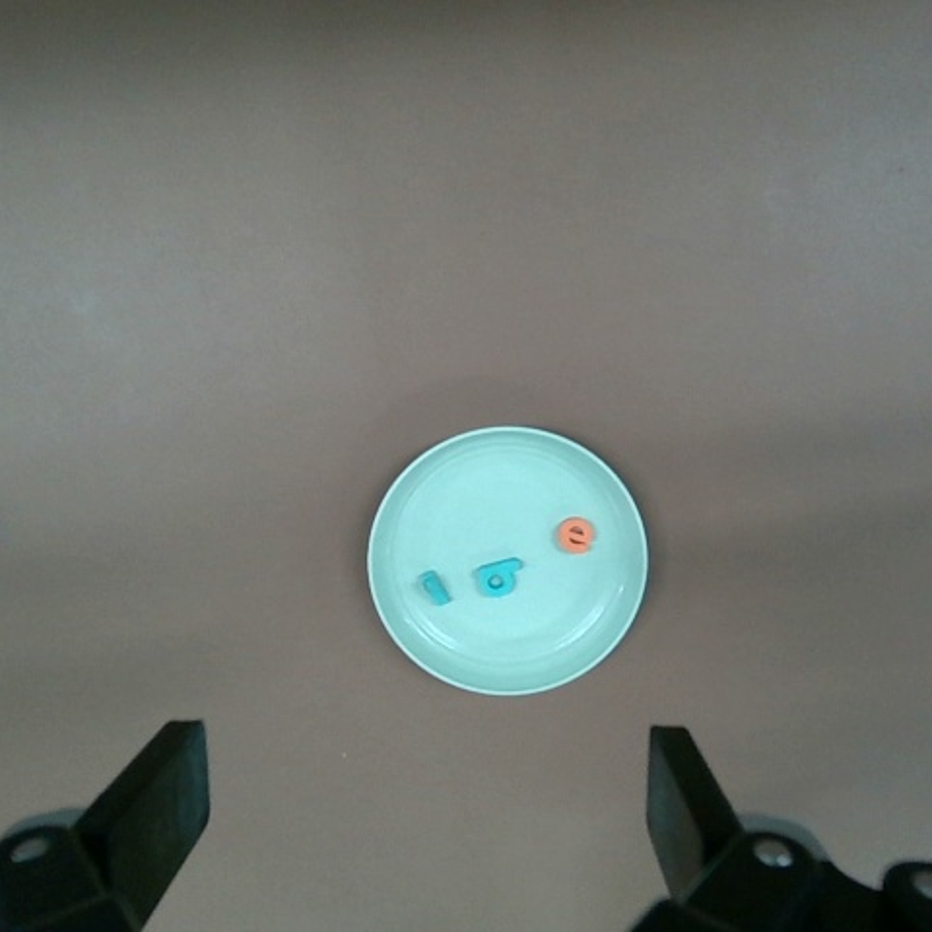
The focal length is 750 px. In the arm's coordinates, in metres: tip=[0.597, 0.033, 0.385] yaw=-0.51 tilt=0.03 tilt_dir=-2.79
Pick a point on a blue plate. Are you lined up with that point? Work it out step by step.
Blue plate: at (507, 600)
Going straight down, the gripper lands at: (475, 477)
Error right in the image ≈ 0.022 m
Error up in the image ≈ -0.093 m
Image right, in the arm's axes = (cos(yaw), sin(yaw)) = (cos(-0.51), sin(-0.51)) = (0.873, -0.488)
Image up, in the arm's axes = (-sin(yaw), cos(yaw)) = (0.488, 0.873)
Move = error right · image right + error up · image up = 0.022 · (0.873, -0.488) + (-0.093) · (0.488, 0.873) = (-0.026, -0.092) m
Target = tip + move = (0.597, 0.033) + (-0.026, -0.092) = (0.571, -0.059) m
Length of the move = √((-0.026)² + (-0.092)²) = 0.096 m
Lined up (within 0.02 m)? 0.096 ≥ 0.02, so no
